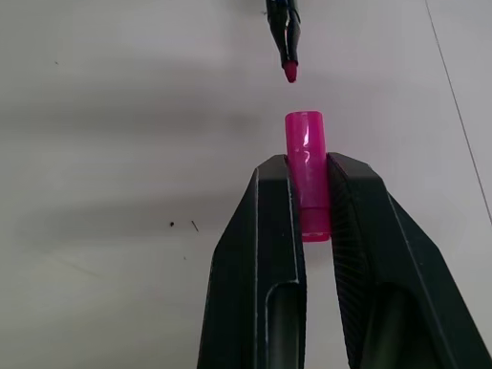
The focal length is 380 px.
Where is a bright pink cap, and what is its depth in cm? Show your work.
Position in the image: (305, 160)
Endpoints: (303, 111), (314, 241)
Size in pixels = √((314 - 303)² + (241 - 111)²) = 130 px
Real size ≈ 3.3 cm
Depth = focal length · real size / size in pixels = 380 · 3.3 / 130 = 9.6 cm
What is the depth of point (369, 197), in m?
0.07
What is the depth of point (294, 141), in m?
0.10
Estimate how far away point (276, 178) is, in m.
0.08
